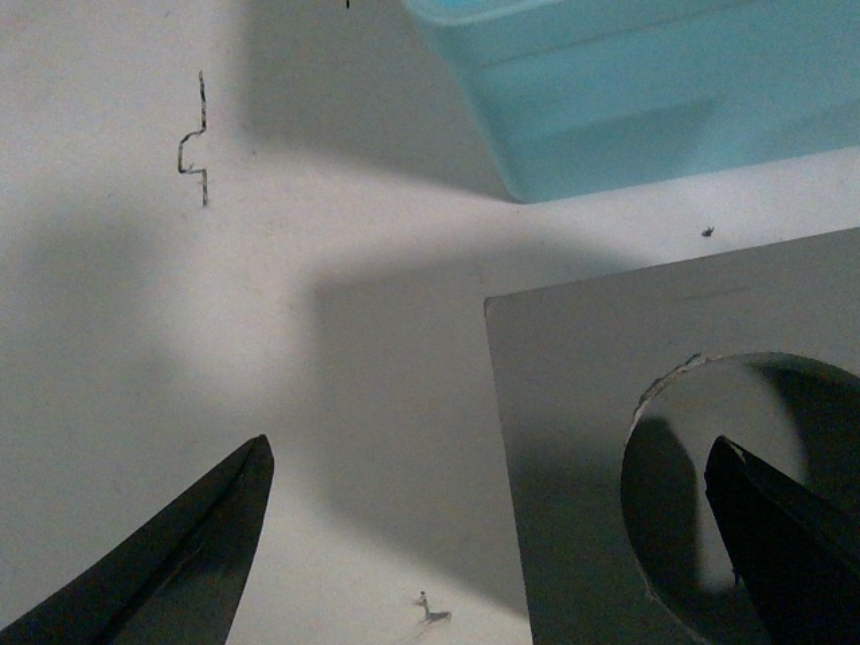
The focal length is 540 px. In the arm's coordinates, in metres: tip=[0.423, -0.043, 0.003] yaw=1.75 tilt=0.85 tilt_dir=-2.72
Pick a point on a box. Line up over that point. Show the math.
Box: pixel (593, 94)
Where the gripper would land: (516, 466)
Error right in the picture ≈ 0.027 m
Error up in the picture ≈ 0.081 m
Picture right, in the arm's axes = (cos(yaw), sin(yaw)) = (cos(1.75), sin(1.75)) = (-0.178, 0.984)
Picture up, in the arm's axes = (-sin(yaw), cos(yaw)) = (-0.984, -0.178)
Move = error right × picture right + error up × picture up = 0.027 × (-0.178, 0.984) + 0.081 × (-0.984, -0.178) = (-0.085, 0.012) m
New position = tip + move = (0.423, -0.043) + (-0.085, 0.012) = (0.338, -0.031) m
Length of the move = √((-0.085)² + 0.012²) = 0.086 m
Lined up before moving (within 0.02 m)? 0.086 ≥ 0.02, so no
